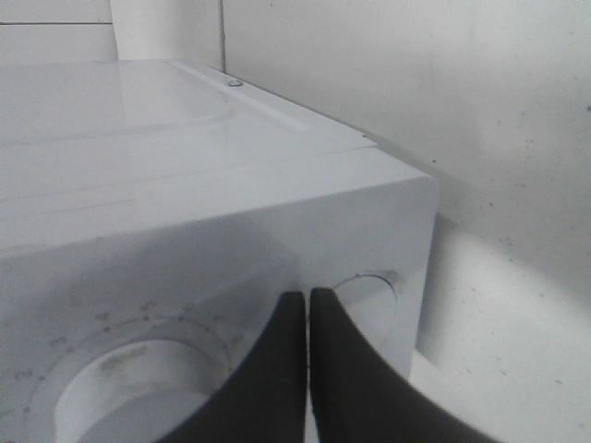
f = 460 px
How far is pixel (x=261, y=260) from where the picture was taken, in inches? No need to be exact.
Looks like 5 inches.
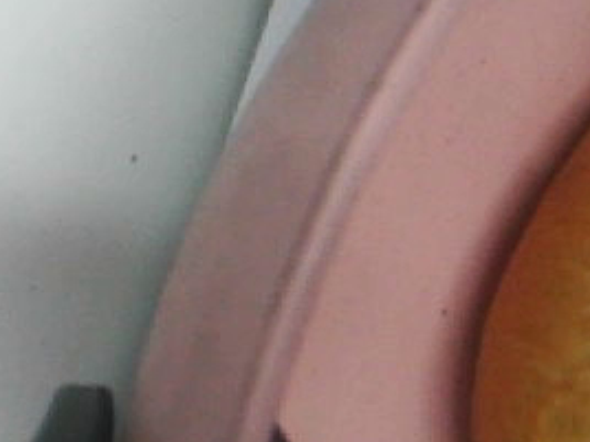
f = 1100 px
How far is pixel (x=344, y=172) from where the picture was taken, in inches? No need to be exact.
Looks like 3 inches.
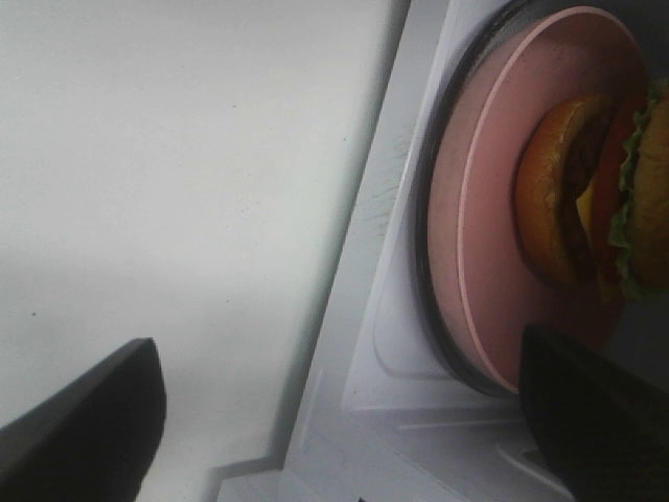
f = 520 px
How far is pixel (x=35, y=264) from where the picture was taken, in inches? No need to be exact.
Looks like 8 inches.
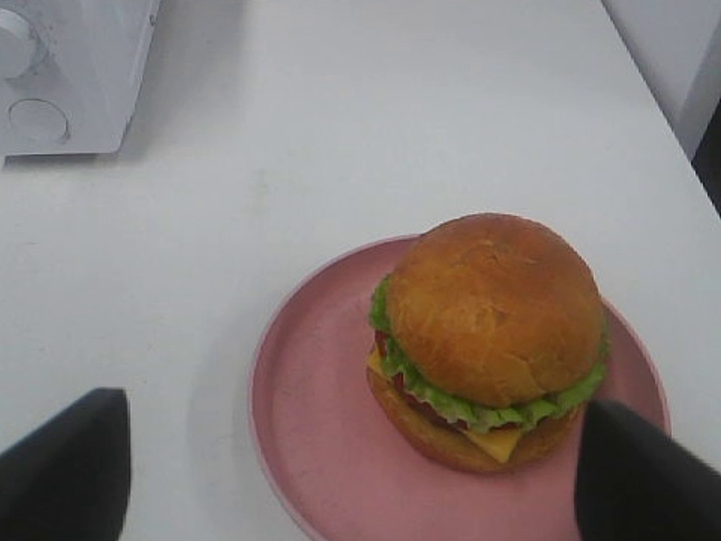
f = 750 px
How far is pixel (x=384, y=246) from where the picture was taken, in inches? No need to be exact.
Looks like 17 inches.
